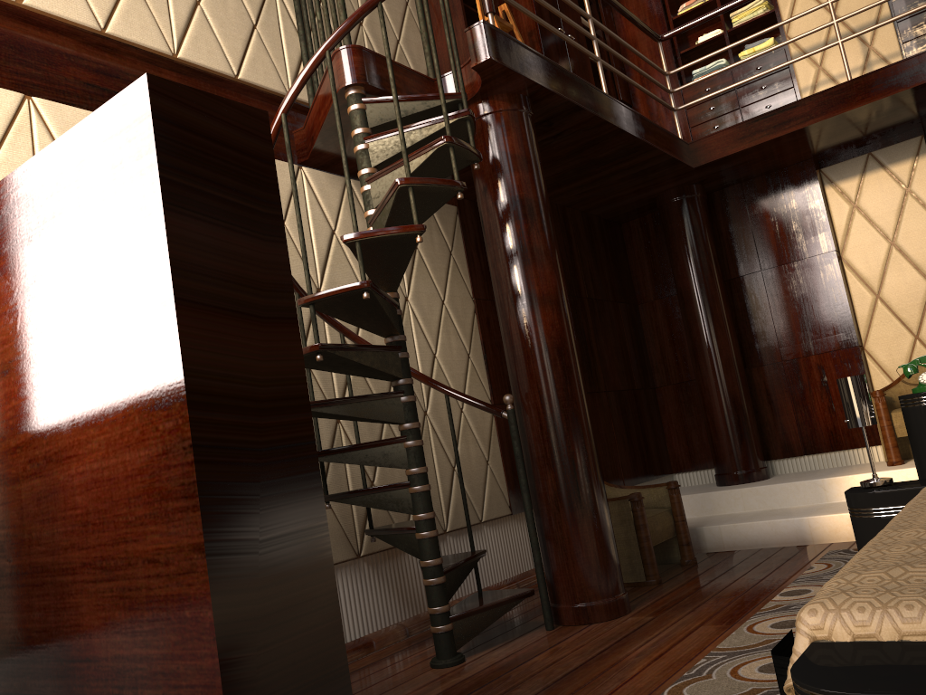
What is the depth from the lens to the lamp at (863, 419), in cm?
284.1
